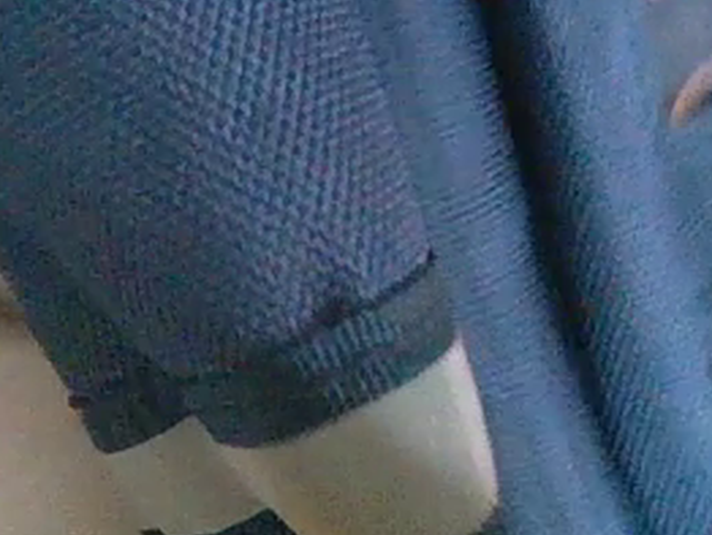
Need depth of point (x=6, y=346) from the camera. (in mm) 115
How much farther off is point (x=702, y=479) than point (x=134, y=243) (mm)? 80
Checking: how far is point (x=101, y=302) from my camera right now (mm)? 72
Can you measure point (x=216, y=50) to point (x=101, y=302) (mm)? 19
